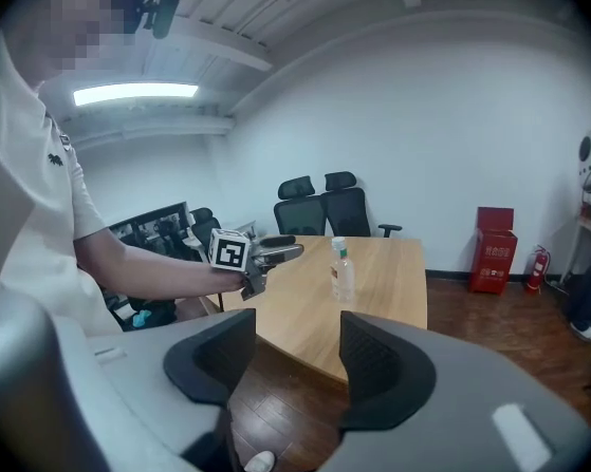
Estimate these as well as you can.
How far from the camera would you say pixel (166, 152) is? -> About 1.66 meters.
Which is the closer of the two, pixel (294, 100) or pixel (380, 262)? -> Pixel (380, 262).
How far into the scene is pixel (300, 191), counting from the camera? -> About 1.05 meters.
